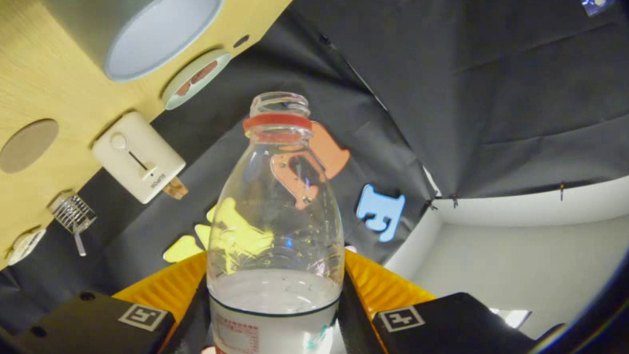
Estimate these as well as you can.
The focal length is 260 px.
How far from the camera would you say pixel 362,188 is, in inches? 48.1
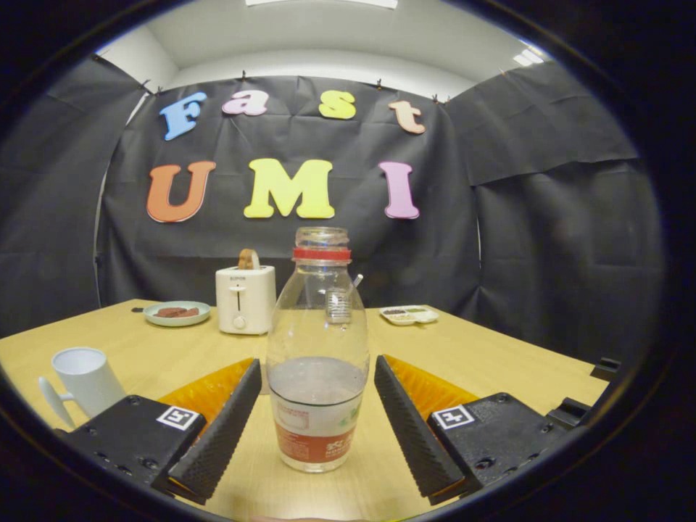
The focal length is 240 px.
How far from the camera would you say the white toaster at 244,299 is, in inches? 17.7
